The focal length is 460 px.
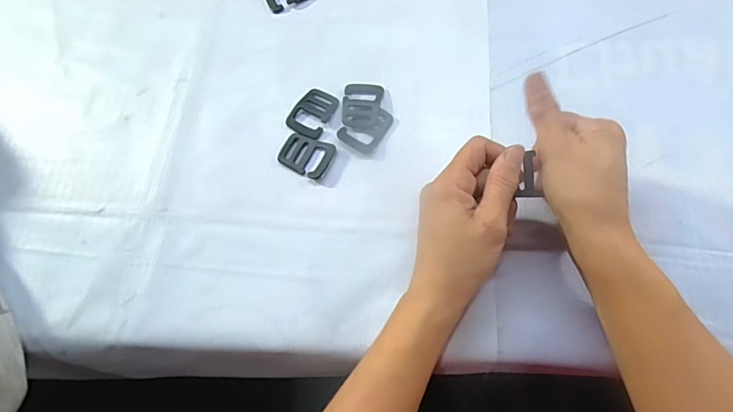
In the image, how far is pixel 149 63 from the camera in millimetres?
439

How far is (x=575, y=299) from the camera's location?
0.31m

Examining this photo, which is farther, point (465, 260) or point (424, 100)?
point (424, 100)

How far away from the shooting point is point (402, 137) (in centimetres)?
37.8

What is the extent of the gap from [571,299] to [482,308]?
0.07m

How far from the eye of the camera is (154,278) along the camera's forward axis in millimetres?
372

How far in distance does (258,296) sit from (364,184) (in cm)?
11.7

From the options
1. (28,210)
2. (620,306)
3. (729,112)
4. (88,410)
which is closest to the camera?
(620,306)

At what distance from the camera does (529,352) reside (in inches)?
12.18

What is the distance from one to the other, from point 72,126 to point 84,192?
67 millimetres

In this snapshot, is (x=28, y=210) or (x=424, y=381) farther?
(x=28, y=210)

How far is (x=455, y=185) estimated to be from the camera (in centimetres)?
28.7

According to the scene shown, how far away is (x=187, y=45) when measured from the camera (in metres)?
0.44

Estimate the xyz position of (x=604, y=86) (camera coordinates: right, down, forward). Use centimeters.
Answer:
(20.0, -10.1, 36.6)

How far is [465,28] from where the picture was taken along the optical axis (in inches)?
15.99

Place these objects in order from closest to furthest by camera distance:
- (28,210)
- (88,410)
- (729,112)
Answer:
(729,112)
(28,210)
(88,410)

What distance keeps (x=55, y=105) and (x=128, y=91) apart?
6.3 centimetres

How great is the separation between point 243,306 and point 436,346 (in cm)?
15.1

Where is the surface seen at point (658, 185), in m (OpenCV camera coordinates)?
(0.228, -0.016, 0.334)

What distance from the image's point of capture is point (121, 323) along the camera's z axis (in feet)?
1.19

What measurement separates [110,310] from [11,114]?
0.21 m

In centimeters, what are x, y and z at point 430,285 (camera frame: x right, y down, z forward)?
(4.0, 4.9, 28.3)

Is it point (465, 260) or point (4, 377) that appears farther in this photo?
point (4, 377)
